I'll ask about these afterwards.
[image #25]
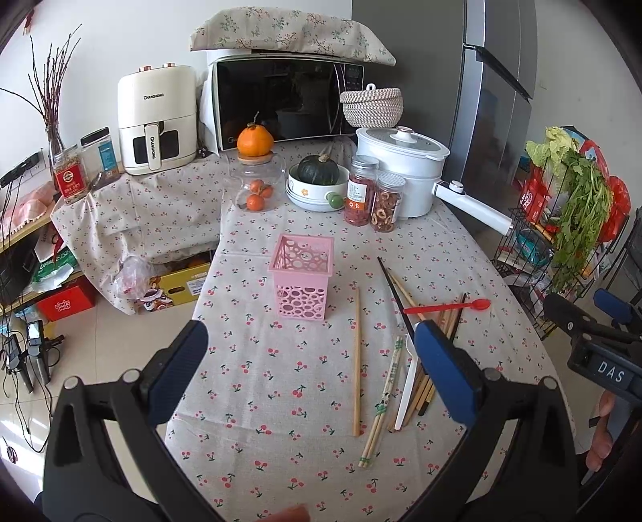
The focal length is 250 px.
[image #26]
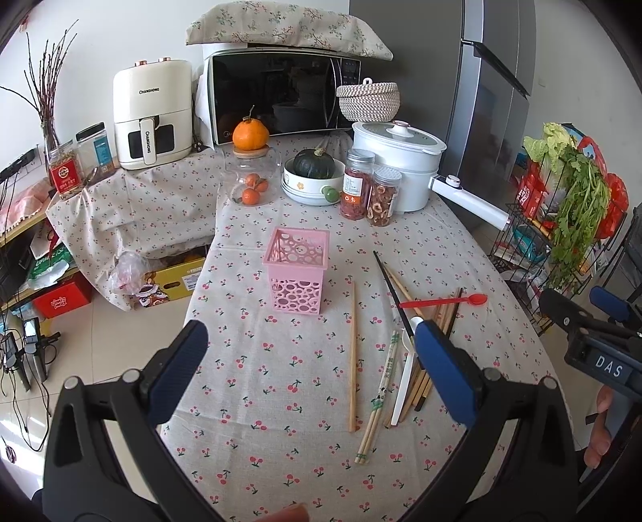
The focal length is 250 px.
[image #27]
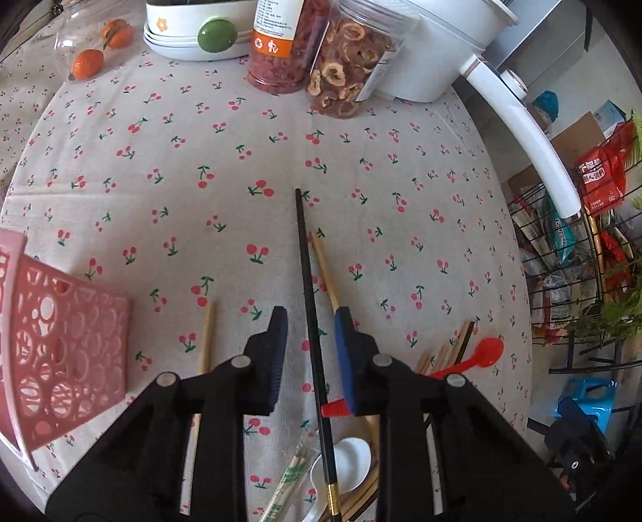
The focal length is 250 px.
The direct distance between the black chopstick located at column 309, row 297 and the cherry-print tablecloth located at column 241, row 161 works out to 4.1 in.
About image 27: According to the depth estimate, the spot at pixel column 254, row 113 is 6.9 in from the camera.
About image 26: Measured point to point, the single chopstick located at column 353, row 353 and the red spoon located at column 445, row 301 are 7.0 in apart.
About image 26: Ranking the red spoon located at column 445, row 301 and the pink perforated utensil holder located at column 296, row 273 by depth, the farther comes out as the red spoon.
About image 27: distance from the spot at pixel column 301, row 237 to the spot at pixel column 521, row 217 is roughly 16.6 in
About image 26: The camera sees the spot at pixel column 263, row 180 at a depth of 22.4 in.
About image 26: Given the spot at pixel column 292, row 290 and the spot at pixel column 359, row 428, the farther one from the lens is the spot at pixel column 292, row 290.
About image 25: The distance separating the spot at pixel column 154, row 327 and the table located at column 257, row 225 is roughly 19.4 in.
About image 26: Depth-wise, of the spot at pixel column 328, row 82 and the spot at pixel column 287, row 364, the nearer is the spot at pixel column 287, row 364.
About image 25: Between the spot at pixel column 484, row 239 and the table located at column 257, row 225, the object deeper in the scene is the spot at pixel column 484, row 239.
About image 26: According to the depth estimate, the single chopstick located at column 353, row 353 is 11.6 in from the camera.
